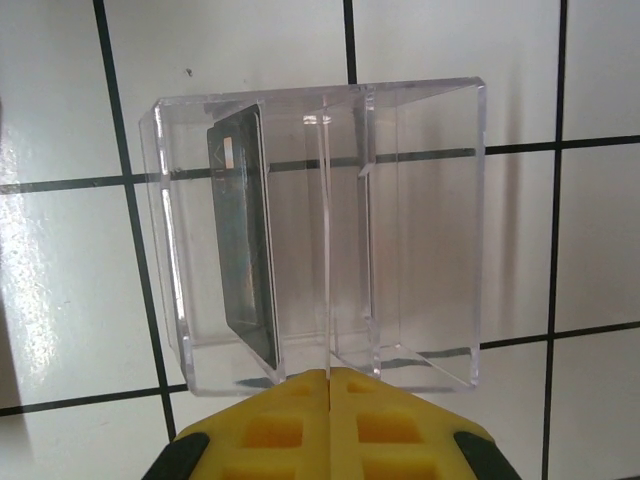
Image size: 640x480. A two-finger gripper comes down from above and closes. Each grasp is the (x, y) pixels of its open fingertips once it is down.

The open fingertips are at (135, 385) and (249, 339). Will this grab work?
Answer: Yes

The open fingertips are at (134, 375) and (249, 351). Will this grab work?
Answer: Yes

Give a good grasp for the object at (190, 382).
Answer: [[162, 371], [223, 353]]

